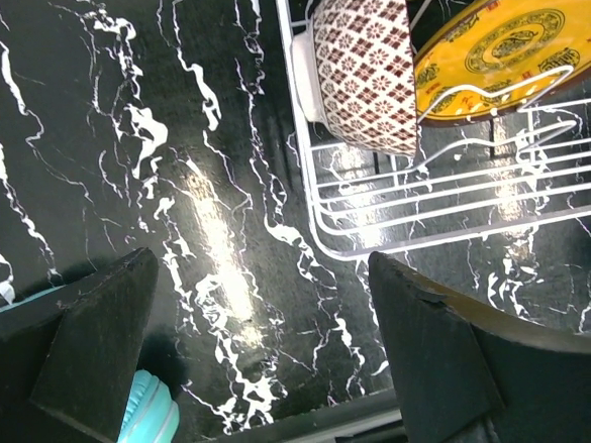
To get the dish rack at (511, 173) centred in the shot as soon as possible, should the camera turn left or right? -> right
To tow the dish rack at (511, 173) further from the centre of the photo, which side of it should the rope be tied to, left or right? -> right
